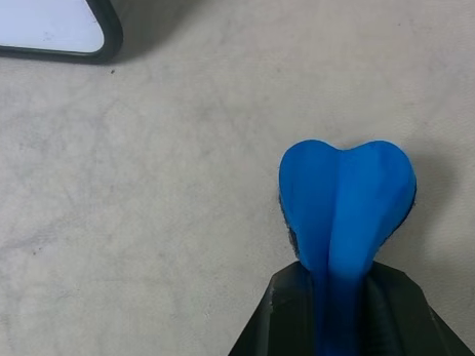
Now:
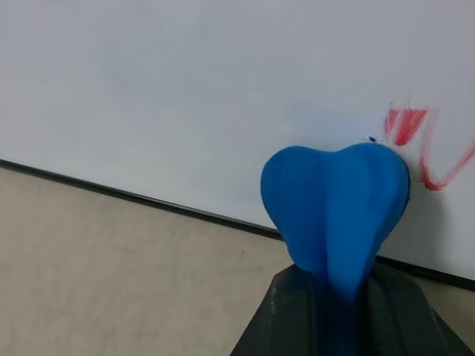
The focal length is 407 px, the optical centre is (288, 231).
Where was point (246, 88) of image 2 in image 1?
out of view
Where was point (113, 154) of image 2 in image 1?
out of view
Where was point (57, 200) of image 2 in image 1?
out of view
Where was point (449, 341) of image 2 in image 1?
on the gripper
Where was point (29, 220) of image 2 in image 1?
out of view
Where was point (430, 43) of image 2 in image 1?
out of view
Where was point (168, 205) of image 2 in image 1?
out of view
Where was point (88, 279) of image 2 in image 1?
out of view
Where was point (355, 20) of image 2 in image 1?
out of view
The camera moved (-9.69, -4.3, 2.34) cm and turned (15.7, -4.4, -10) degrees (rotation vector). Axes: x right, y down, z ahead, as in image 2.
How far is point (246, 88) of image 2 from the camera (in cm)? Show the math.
Match in image 1: out of view, so can't triangulate
Estimated depth: about 10.2 cm
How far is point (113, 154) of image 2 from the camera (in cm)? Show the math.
Match in image 1: out of view, so can't triangulate
Estimated depth: about 13.8 cm
